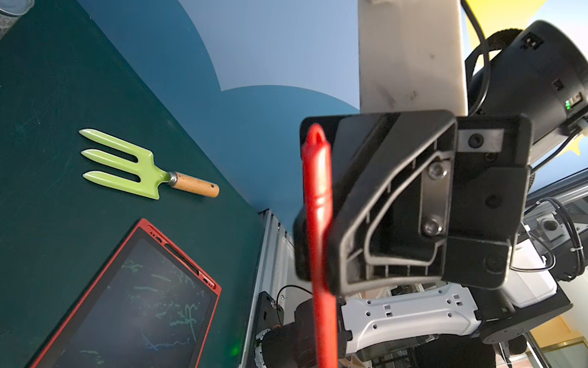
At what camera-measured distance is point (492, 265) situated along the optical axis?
0.114 metres

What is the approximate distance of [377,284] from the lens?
8.4cm

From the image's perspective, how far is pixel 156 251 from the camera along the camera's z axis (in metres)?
0.369

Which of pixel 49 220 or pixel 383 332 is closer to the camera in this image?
pixel 49 220

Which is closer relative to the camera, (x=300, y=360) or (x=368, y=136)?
(x=368, y=136)

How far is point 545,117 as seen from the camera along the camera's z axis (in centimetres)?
16.0

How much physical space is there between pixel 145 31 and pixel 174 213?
267 millimetres

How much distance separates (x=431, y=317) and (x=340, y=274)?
1.157 ft

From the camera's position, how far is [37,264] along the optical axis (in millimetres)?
263

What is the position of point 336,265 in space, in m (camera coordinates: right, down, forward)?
(0.011, 0.019, 0.069)

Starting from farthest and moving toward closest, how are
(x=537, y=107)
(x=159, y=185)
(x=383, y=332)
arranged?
(x=159, y=185), (x=383, y=332), (x=537, y=107)

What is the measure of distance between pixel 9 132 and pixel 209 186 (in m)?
0.226

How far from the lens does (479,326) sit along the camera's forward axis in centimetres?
34.1

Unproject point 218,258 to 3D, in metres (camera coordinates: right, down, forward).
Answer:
(-0.115, 0.110, 0.460)

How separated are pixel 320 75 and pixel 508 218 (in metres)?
0.461

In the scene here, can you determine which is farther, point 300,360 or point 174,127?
point 174,127

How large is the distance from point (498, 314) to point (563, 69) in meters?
0.298

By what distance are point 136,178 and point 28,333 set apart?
19.5 cm

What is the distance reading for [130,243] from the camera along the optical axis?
0.343 m

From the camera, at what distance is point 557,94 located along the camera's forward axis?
6.17 inches

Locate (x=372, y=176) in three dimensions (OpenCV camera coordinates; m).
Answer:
(0.024, -0.002, 0.086)

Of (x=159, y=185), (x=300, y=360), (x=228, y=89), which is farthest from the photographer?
(x=228, y=89)

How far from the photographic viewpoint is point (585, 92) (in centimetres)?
15.2
